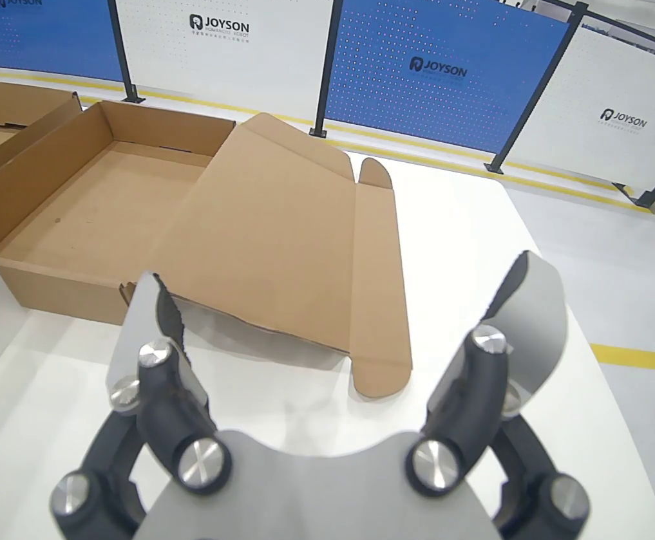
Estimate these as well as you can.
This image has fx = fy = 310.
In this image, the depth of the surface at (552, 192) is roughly 2.304 m.
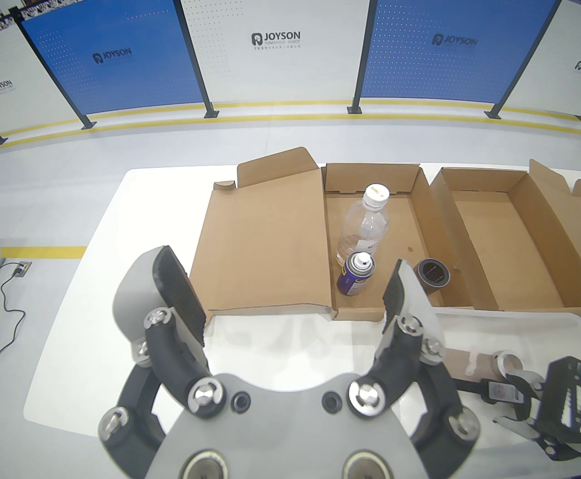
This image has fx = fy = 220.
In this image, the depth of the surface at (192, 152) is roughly 1.925 m.
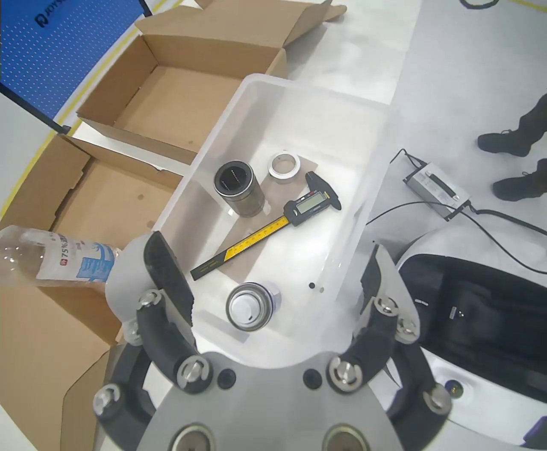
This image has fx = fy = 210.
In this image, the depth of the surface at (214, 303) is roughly 0.282 m.
